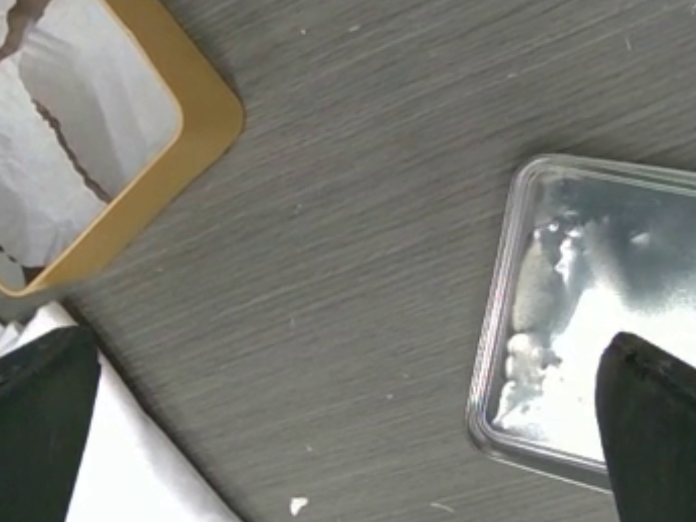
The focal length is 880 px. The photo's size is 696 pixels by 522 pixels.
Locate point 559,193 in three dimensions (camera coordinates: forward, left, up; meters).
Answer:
(0.328, -0.080, 0.026)

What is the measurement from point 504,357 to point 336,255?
0.079m

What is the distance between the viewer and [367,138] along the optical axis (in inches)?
13.80

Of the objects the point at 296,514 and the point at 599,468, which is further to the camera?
the point at 296,514

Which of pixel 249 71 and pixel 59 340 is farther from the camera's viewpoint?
pixel 249 71

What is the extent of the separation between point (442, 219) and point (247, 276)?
0.293ft

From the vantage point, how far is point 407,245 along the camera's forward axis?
352 millimetres

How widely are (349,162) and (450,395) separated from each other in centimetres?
10.3

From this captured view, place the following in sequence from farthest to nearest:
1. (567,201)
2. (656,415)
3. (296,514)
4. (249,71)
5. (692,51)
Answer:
(296,514) > (249,71) > (567,201) > (692,51) > (656,415)

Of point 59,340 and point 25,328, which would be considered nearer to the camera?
point 59,340

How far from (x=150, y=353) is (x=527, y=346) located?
170 mm

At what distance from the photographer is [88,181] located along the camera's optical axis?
371 mm

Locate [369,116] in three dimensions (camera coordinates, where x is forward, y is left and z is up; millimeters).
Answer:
(349, -9, 58)

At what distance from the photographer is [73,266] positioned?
1.209ft

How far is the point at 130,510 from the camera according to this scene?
0.390 meters

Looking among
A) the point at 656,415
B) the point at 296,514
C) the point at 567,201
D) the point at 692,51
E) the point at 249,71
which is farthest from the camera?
the point at 296,514

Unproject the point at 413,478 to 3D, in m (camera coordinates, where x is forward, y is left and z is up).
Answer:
(0.367, -0.028, -0.091)

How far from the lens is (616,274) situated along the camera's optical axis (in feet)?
1.071

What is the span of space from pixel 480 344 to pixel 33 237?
19.9cm

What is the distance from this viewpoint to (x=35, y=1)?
378mm

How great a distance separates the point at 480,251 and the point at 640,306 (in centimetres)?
6.3

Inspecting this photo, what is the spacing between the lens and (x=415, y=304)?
355 mm

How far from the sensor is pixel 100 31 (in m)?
0.369
